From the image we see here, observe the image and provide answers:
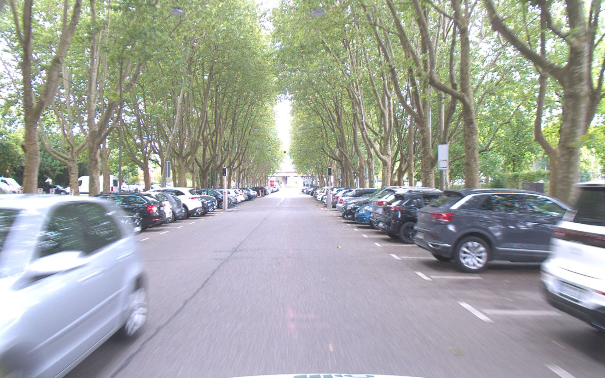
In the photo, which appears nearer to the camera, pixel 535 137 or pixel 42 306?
pixel 42 306

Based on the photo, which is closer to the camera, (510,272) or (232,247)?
(510,272)

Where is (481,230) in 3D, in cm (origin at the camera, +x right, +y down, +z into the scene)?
(322, 78, 941)

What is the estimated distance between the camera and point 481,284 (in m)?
8.23

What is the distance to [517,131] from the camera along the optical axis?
179 ft

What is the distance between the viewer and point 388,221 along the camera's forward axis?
14.6 metres

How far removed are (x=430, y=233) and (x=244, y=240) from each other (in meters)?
6.76

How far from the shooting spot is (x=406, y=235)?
14504 millimetres

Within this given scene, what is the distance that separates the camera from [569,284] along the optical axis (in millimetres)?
4979

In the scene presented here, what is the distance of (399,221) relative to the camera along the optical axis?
47.2 feet

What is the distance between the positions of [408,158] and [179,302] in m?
66.1

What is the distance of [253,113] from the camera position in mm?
77540

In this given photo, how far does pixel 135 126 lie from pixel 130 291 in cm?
6664

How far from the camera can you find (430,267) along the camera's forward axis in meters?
9.75

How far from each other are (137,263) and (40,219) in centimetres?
138

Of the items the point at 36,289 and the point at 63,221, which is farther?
the point at 63,221

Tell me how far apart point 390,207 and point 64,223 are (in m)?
11.4

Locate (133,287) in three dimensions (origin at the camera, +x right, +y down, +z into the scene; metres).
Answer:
(-1.69, 0.93, 4.92)

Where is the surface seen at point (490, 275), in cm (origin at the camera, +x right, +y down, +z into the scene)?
(321, 150, 892)

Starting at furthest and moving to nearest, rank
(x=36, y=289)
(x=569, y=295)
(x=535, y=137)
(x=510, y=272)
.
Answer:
(x=535, y=137)
(x=510, y=272)
(x=569, y=295)
(x=36, y=289)

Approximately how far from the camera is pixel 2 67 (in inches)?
1643

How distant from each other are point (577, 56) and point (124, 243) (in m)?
13.2

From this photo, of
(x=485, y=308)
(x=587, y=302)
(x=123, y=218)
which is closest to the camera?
(x=587, y=302)
